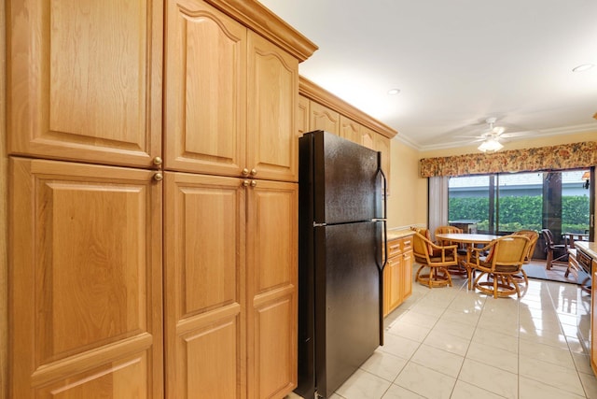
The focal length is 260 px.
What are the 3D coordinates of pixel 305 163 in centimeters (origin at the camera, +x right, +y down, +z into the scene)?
(5, -24, 176)

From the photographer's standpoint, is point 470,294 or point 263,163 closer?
point 263,163

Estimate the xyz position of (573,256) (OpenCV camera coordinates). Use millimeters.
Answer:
(3372, 698, 3252)

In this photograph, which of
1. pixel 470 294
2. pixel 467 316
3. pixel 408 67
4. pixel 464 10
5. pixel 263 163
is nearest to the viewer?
pixel 263 163

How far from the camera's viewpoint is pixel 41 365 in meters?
0.82

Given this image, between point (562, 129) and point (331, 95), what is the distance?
4682 millimetres

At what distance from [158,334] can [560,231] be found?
21.5 feet

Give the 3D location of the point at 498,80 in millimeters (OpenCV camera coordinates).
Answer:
(2104, -1245, 2785)

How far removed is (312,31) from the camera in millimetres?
2027

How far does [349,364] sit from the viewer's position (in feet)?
6.28

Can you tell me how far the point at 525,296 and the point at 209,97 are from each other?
472 centimetres

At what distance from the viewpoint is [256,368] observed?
1438mm

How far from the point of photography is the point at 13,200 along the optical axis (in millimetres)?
775

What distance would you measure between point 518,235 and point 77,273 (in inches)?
179

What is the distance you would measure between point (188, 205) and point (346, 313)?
4.38ft

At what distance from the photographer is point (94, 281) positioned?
918 mm

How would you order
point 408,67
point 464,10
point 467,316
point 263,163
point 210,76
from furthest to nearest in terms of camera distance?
point 467,316
point 408,67
point 464,10
point 263,163
point 210,76

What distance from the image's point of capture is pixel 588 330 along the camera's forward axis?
266cm

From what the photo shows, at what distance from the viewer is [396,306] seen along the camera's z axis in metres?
3.08

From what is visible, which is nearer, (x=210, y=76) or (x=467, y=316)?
(x=210, y=76)

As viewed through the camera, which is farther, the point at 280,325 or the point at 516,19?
the point at 516,19

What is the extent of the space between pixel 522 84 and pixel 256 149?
3173 mm

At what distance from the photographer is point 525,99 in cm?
327
